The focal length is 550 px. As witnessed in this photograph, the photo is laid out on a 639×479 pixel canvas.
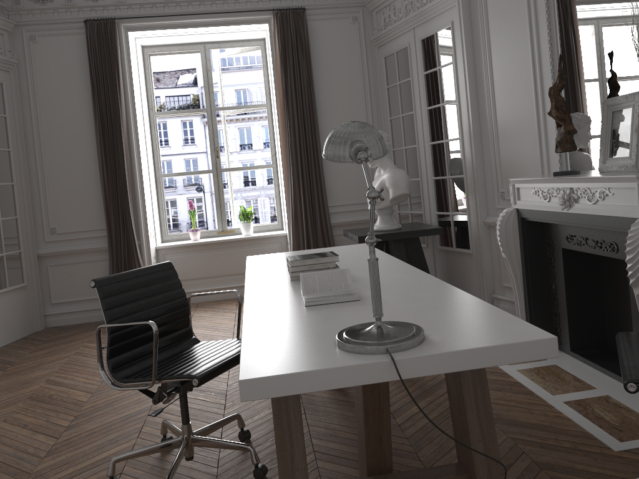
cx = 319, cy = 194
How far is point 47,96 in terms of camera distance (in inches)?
225

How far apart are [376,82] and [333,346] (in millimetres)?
4716

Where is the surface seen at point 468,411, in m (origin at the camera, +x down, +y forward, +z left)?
(0.73, 1.86, -0.50)

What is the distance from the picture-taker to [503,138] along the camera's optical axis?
4423 mm

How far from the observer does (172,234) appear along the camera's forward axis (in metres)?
6.54

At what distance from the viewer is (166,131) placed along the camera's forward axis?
9255 millimetres

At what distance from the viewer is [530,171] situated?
13.7 feet

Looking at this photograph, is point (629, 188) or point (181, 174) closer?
point (629, 188)

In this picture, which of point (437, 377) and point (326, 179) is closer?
point (437, 377)

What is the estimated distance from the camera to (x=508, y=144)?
437 cm

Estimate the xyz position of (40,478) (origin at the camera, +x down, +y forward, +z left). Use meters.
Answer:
(1.31, 2.55, 1.29)

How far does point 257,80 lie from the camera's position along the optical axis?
948 cm

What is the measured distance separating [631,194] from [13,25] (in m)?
5.68

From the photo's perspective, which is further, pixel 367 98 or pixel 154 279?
pixel 367 98

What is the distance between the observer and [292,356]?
1610mm

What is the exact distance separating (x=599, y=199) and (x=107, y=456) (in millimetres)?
2790

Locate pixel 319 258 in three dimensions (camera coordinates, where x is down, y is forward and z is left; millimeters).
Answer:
(332, 2874, -2)

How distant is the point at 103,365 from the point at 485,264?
3.29 m

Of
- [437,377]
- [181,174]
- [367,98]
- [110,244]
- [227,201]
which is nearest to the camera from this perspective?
[437,377]

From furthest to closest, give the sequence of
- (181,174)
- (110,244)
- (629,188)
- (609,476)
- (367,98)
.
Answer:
1. (181,174)
2. (367,98)
3. (110,244)
4. (629,188)
5. (609,476)

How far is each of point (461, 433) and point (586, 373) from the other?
1.64 meters

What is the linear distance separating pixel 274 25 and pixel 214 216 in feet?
14.3

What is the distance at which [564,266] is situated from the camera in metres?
3.46
